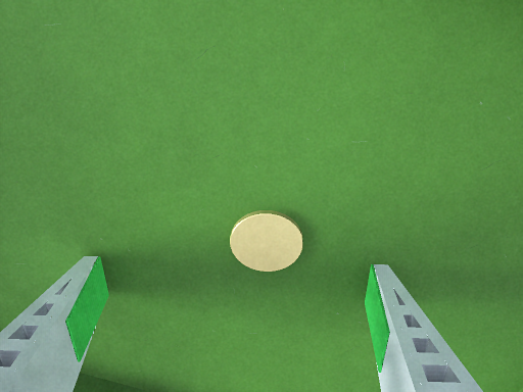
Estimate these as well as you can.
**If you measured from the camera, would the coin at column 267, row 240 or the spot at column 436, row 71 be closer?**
The spot at column 436, row 71

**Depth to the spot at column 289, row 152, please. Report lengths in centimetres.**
Approx. 11.2 centimetres

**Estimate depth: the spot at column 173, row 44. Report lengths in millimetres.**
Approx. 100 millimetres

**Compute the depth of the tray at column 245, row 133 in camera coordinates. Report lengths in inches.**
Approx. 4.3 inches

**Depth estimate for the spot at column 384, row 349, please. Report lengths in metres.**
Approx. 0.112 metres

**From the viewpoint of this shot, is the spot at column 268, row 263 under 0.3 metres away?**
Yep

